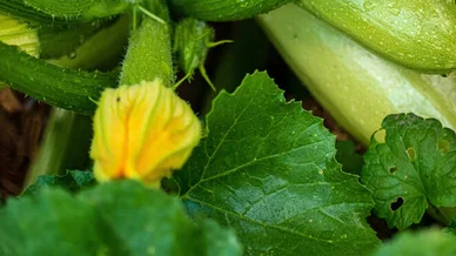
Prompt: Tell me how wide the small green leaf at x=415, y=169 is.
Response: 5.5 centimeters

